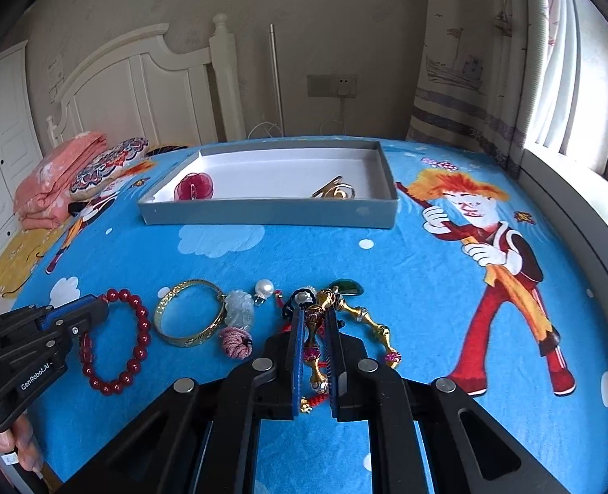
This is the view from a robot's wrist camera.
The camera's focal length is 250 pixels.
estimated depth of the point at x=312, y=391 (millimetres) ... 126
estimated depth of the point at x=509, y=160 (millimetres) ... 323
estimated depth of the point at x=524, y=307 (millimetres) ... 146
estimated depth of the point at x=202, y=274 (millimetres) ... 206
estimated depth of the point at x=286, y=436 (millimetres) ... 108
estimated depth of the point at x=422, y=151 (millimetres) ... 387
